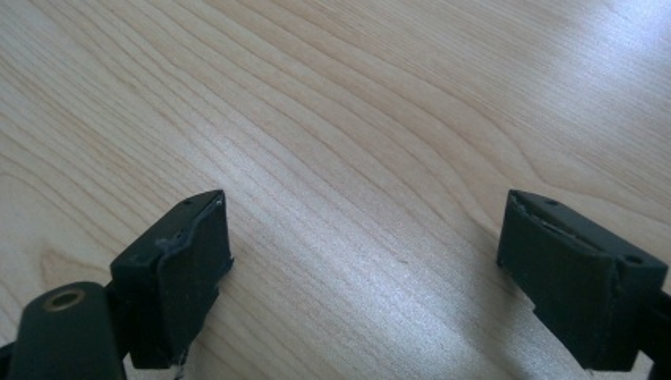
The camera is separated from pixel column 261, row 155 by 12.1 cm.
Looking through the camera, pixel column 57, row 51 is about 14.5 cm away.
When pixel column 208, row 352 and pixel column 166, row 233 are compared by distance to the camera, the closer is pixel column 166, row 233.
The depth of pixel column 269, row 195 is 11.4 cm.
